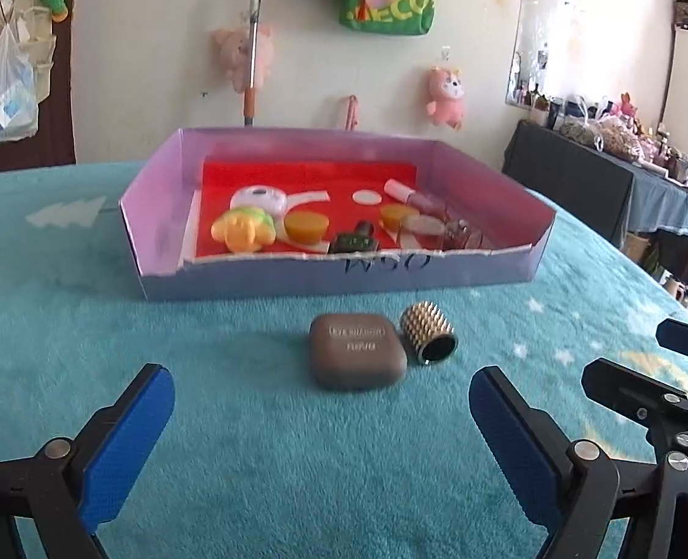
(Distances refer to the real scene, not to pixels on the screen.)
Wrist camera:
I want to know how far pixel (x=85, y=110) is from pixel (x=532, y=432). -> 60.1 inches
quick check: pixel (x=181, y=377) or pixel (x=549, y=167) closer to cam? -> Pixel (x=181, y=377)
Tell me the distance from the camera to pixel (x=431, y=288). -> 10.8 inches
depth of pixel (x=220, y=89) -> 45.1 inches
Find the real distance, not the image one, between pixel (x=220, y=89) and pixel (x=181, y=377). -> 49.2 inches
